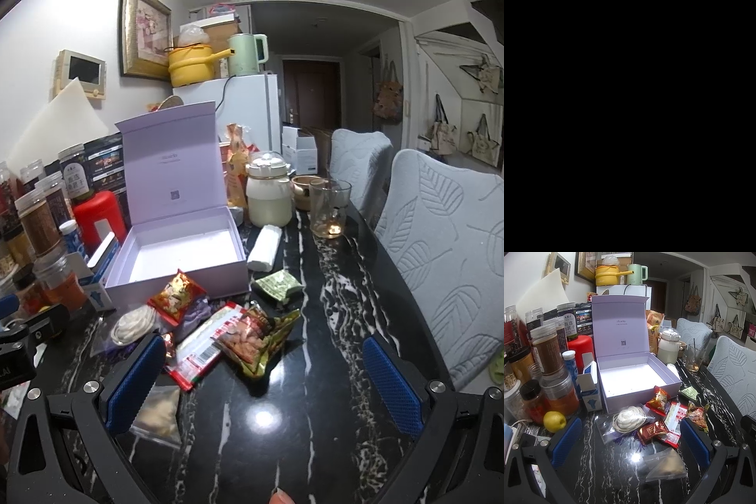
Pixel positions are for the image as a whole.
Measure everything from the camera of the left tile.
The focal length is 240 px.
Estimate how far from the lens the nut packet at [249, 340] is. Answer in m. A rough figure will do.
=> 0.23
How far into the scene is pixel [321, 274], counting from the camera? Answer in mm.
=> 381
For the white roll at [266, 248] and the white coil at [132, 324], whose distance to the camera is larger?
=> white roll
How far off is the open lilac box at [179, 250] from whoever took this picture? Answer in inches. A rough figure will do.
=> 19
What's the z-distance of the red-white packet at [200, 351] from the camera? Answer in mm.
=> 264
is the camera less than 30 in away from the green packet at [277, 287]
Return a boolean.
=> True
